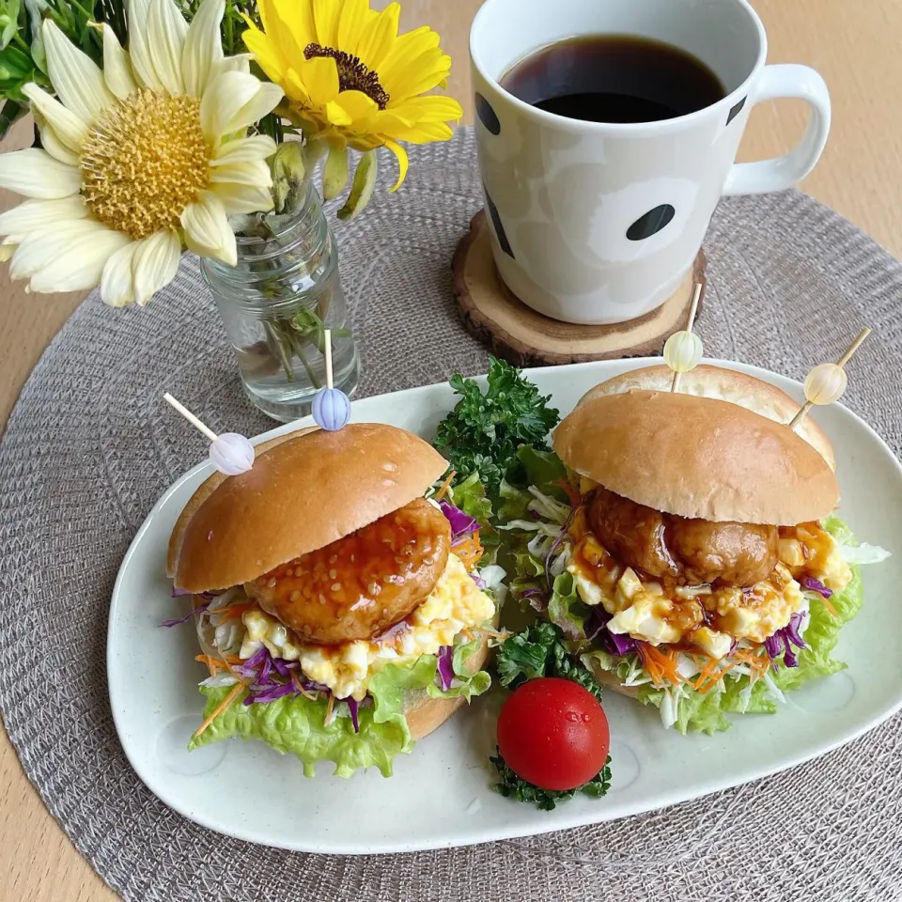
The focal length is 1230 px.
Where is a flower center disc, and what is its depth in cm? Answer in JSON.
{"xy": [144, 163], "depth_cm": 32.9}
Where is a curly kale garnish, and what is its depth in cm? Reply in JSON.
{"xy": [494, 427], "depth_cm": 44.2}
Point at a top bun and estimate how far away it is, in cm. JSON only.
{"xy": [698, 458], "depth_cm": 38.4}
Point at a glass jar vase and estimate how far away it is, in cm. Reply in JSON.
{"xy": [286, 309], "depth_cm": 42.1}
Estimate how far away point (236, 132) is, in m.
0.325
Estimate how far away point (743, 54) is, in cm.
41.4
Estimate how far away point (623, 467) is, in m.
0.391
